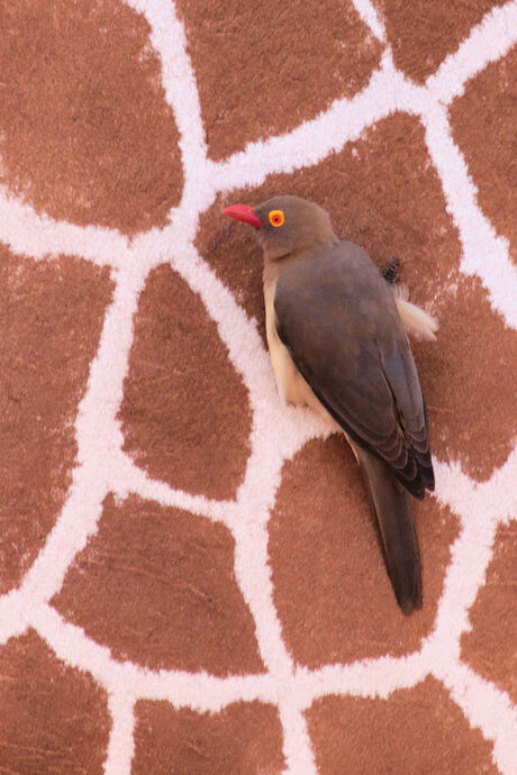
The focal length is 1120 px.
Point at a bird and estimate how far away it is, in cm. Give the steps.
Location: (351, 364)
Endpoints: (283, 195), (422, 603)
Apparent size = √((422 − 283)² + (603 − 195)²) = 431 px
Real size ≈ 18.5 cm
Distance from the camera = focal length × real size ÷ apparent size = 1120 × 18.5 ÷ 431 = 48.1 cm
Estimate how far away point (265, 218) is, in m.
0.485
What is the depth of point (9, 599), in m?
0.504
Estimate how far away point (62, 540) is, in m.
0.505
